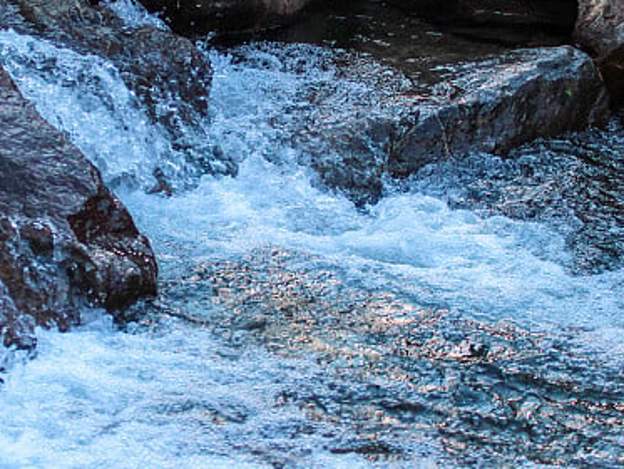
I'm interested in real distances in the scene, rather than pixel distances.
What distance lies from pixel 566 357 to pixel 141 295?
4.96 ft

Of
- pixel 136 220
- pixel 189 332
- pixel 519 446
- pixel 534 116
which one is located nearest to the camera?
pixel 519 446

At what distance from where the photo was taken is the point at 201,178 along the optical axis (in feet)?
18.0

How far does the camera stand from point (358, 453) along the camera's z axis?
3.38 meters

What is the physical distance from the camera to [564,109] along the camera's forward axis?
20.3 feet

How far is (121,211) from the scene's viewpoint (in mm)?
4507

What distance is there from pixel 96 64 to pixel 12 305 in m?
1.98

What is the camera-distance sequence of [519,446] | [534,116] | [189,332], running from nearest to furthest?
[519,446], [189,332], [534,116]

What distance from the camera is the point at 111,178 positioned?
17.2 feet

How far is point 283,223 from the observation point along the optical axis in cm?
505

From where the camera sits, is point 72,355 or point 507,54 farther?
point 507,54

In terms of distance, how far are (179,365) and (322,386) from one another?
48 cm

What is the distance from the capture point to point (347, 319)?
420 cm

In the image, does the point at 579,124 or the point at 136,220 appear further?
the point at 579,124

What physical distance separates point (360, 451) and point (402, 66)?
3.45 meters

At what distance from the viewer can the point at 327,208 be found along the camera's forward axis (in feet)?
17.1

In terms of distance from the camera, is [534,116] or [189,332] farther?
[534,116]

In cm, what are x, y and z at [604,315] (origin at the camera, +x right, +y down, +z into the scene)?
(105, 29, 432)

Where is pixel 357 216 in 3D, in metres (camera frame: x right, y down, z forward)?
(0.19, -0.08, 5.17)

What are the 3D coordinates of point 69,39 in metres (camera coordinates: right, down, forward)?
(-1.22, -0.98, 5.85)

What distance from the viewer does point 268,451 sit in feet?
11.0

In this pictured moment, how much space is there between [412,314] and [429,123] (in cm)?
167

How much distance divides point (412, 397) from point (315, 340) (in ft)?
1.53
